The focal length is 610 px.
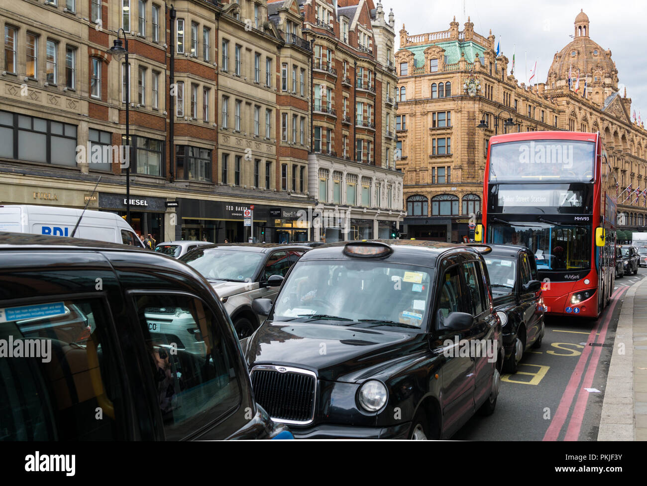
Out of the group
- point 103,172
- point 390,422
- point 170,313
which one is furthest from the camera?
point 103,172

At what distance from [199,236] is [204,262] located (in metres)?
25.3

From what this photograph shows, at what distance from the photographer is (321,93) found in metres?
50.2

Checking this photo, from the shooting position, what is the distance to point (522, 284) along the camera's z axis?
11.1m

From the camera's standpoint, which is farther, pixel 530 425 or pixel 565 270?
pixel 565 270

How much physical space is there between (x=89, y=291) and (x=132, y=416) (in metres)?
0.42

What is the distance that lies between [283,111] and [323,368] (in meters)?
41.7

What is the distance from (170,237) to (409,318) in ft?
97.9

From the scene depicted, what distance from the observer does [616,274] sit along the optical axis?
4122 cm

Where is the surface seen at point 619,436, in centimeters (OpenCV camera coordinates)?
(290, 189, 600)

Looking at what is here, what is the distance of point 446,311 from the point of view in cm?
569

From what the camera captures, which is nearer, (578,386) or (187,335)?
(187,335)

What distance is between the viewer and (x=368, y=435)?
4141 mm

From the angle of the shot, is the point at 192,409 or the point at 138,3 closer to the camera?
the point at 192,409

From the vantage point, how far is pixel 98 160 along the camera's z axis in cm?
2927

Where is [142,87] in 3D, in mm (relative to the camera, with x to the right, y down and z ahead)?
(-9442, -8117, 31953)

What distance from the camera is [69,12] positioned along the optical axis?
27.6 metres

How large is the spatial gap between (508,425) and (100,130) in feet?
89.4

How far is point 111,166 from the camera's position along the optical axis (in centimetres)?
3023

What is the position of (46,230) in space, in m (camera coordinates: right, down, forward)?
(-6.13, -0.28, 13.52)

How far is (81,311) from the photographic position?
183 cm

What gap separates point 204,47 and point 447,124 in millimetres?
46746

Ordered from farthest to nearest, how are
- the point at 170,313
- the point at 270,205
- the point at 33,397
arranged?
the point at 270,205
the point at 170,313
the point at 33,397
